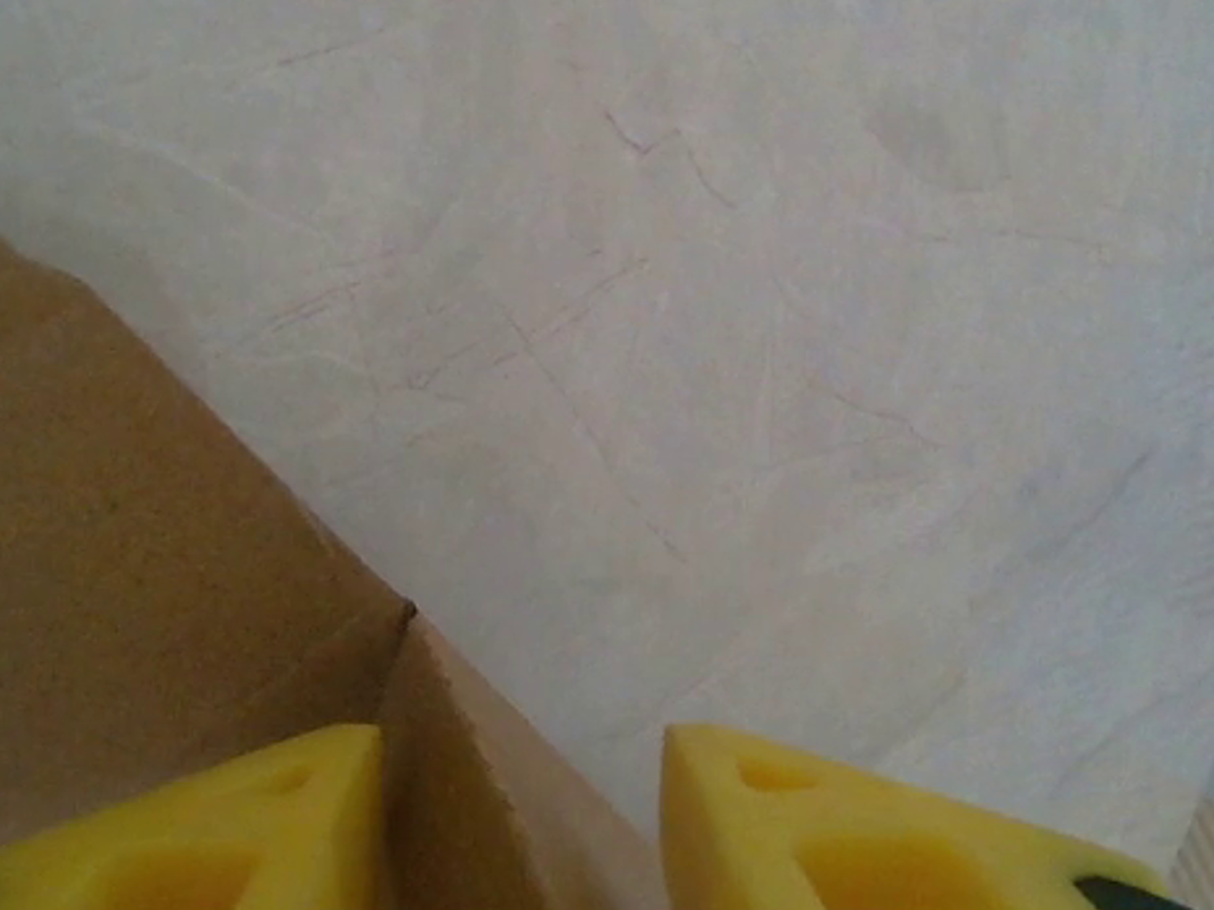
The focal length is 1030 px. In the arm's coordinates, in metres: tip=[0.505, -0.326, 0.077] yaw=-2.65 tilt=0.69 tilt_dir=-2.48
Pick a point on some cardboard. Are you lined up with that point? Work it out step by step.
Cardboard: pixel (9, 592)
Going straight down, the gripper lands at: (522, 776)
Gap right in the picture ~ -0.031 m
Gap up in the picture ~ 0.008 m
Picture right, in the arm's axes = (cos(yaw), sin(yaw)) = (cos(-2.65), sin(-2.65)) = (-0.882, -0.472)
Picture up, in the arm's axes = (-sin(yaw), cos(yaw)) = (0.472, -0.882)
Move = gap right * picture right + gap up * picture up = -0.031 * (-0.882, -0.472) + 0.008 * (0.472, -0.882) = (0.031, 0.008) m
Target = tip + move = (0.505, -0.326) + (0.031, 0.008) = (0.536, -0.318) m
Distance to move = sqrt(0.031**2 + 0.008**2) = 0.032 m
Lined up (within 0.02 m)? 0.032 >= 0.02, so no
